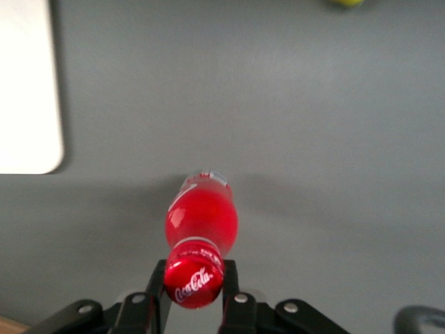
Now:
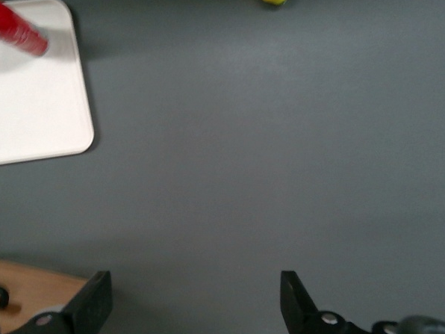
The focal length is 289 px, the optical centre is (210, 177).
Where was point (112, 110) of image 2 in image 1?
[90, 127]
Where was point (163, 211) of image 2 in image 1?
[145, 267]
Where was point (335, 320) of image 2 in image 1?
on the gripper
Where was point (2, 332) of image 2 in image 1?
on the gripper
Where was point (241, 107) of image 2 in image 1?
[270, 147]
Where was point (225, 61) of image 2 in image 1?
[257, 79]
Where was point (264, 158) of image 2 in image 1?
[290, 217]
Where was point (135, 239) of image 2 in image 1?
[103, 296]
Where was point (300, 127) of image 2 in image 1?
[346, 184]
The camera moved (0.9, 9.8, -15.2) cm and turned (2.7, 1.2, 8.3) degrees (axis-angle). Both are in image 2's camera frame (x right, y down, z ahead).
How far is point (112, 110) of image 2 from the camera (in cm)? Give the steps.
In image 1: (90, 127)
Lens distortion: small
With the camera's turn undone = (90, 127) rotated by (-2.7, -1.2, -8.3) degrees = (79, 159)
Disparity in y = 159 - 110 = 49 px
Pixels from centre = 159 - 177 = -18 px
Depth = (focal length × move down - pixels from centre × move ahead) / disparity = (289 × 9.8 - (-18) × (-15.2)) / 49 = (2832.2 - 273.6) / 49 = 2558.6 / 49 = 52.2 cm
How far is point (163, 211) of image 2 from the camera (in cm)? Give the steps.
In image 1: (145, 267)
Lens distortion: small
With the camera's turn undone = (145, 267) rotated by (-2.7, -1.2, -8.3) degrees = (152, 292)
Disparity in y = 292 - 211 = 81 px
Pixels from centre = 292 - 177 = 115 px
Depth = (focal length × move down - pixels from centre × move ahead) / disparity = (289 × 9.8 - 115 × (-15.2)) / 81 = (2832.2 - (-1748)) / 81 = 4580.2 / 81 = 56.5 cm
